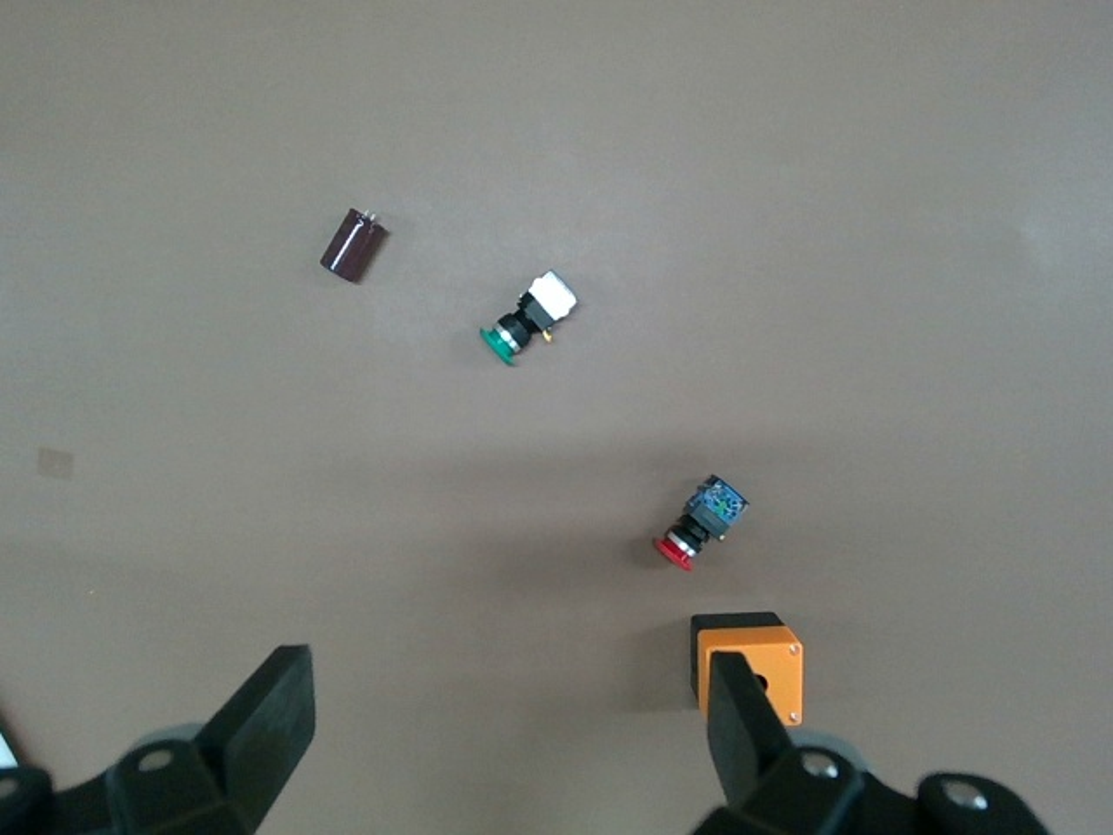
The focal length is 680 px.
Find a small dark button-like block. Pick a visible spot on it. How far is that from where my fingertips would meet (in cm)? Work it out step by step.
Where the fingertips would meet: at (516, 665), depth: about 16.4 cm
Small dark button-like block: at (357, 239), depth: about 52.6 cm
Ahead = object depth - fingertip depth = 52.6 - 16.4 = 36.2 cm
Right of the fingertips: about -14.9 cm
Down from the fingertips: about -20.2 cm
Straight-line distance = sqrt(ahead^2 + right^2 + down^2) = sqrt(36.2^2 + (-14.9)^2 + (-20.2)^2) = 44.1 cm
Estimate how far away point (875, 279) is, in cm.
55.7
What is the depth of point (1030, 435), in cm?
57.4
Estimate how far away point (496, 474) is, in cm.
57.5
